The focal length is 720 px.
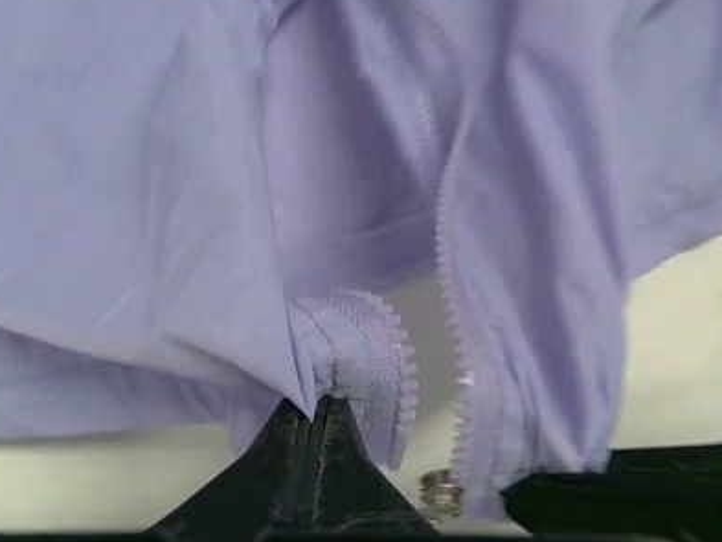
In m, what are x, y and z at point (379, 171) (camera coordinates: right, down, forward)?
(0.007, -0.038, 0.285)

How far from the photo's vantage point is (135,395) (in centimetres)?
25.8

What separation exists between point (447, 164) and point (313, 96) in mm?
79

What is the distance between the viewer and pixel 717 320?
1.338 feet

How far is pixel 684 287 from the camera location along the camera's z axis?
0.400m

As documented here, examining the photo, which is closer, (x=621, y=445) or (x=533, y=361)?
(x=533, y=361)

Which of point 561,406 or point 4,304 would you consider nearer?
point 561,406

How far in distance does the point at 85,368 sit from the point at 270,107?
12.0 cm

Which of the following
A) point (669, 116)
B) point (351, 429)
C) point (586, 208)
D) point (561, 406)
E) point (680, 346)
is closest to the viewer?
point (351, 429)

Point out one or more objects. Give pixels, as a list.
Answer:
- small metal slider (441, 489)

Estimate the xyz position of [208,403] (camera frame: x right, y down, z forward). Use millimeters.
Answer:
(-56, 48, 259)

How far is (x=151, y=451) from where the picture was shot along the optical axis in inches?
11.00

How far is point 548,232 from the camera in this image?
0.204 metres

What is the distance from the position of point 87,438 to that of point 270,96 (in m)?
0.150

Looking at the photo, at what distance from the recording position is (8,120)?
0.832ft

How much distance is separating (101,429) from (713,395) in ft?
1.073

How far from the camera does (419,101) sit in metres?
0.260

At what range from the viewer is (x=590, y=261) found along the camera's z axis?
0.651ft
